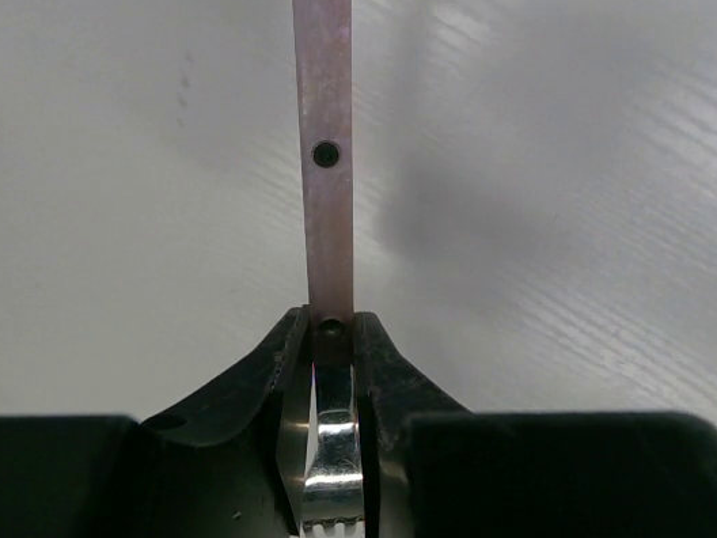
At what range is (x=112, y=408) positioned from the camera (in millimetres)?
252

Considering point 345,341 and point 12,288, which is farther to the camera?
point 12,288

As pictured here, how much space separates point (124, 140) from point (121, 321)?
0.080 metres

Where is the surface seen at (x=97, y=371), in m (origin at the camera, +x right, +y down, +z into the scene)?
(-0.122, 0.048, 0.246)

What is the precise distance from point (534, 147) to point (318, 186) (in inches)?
3.12

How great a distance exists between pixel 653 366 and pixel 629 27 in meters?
0.104

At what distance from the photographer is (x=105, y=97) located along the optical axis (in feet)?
0.632

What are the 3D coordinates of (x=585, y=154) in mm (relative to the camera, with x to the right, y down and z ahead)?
(67, -34, 156)

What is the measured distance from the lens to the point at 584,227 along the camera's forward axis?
164 millimetres

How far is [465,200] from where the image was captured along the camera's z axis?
0.560 ft

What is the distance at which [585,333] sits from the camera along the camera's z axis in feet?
0.576

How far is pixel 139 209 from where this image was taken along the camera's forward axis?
20.7cm

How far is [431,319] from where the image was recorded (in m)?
0.189

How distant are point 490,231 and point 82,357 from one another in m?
0.194

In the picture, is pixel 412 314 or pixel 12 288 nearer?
pixel 412 314

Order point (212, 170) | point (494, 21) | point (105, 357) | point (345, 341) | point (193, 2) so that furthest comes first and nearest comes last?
point (105, 357), point (212, 170), point (193, 2), point (494, 21), point (345, 341)

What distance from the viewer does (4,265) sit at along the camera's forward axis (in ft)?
0.780

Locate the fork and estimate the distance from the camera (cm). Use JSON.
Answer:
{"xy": [325, 133], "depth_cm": 10.9}
